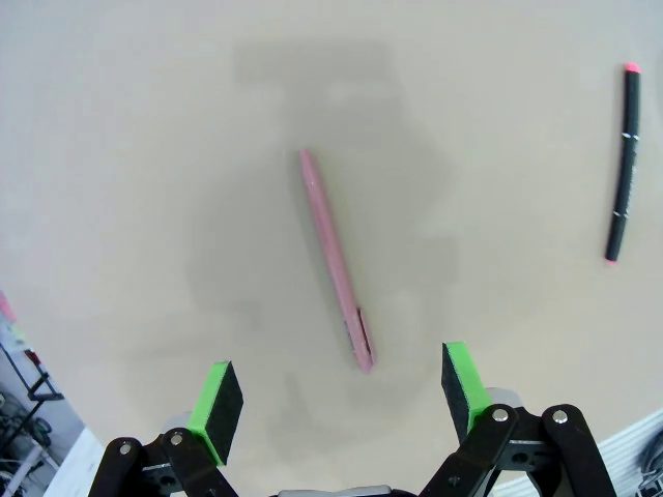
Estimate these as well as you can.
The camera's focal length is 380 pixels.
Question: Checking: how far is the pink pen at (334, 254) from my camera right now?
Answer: 8.2 inches

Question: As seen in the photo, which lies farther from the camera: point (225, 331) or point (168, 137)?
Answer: Point (225, 331)

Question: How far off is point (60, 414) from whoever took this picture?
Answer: 58.6 inches

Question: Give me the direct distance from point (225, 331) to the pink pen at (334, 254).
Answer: 3.5 inches

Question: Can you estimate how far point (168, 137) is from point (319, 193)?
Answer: 3.6 inches

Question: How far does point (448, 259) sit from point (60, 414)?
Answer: 84.3 inches

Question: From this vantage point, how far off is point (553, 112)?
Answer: 7.1 inches

